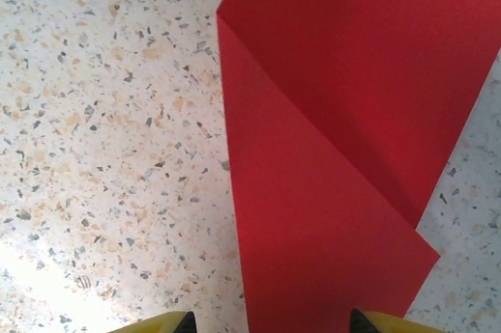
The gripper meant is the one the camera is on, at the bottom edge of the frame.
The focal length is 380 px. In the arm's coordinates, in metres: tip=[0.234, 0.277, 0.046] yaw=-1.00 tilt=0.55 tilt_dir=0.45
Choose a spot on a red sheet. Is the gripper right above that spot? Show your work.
Red sheet: at (356, 65)
Spot straight below the gripper: (266, 300)
Offset right in the image ~ 0.032 m
Offset up in the image ~ 0.082 m
Image right, in the arm's axes = (cos(yaw), sin(yaw)) = (cos(-1.00), sin(-1.00)) = (0.540, -0.841)
Image up, in the arm's axes = (-sin(yaw), cos(yaw)) = (0.841, 0.540)
Move = offset right * image right + offset up * image up = 0.032 * (0.540, -0.841) + 0.082 * (0.841, 0.540) = (0.086, 0.017) m
Target = tip + move = (0.234, 0.277) + (0.086, 0.017) = (0.320, 0.294) m
Length of the move = sqrt(0.086**2 + 0.017**2) = 0.088 m
Lined up (within 0.02 m)? 0.088 >= 0.02, so no
